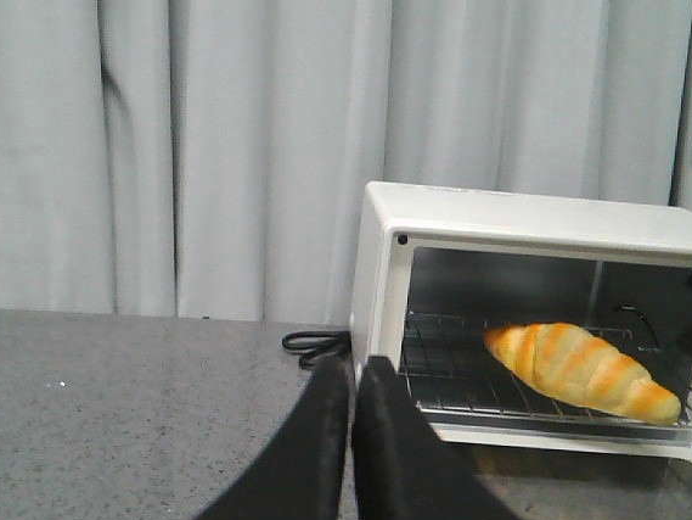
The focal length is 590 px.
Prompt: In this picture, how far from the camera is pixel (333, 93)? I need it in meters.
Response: About 0.69 meters

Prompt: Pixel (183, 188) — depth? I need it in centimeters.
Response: About 70 centimeters

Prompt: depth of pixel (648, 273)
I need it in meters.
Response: About 0.60 meters

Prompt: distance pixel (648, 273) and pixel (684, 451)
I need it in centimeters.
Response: About 18 centimeters

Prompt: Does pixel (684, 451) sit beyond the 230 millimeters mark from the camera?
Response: Yes

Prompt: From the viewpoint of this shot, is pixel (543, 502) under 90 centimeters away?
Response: Yes

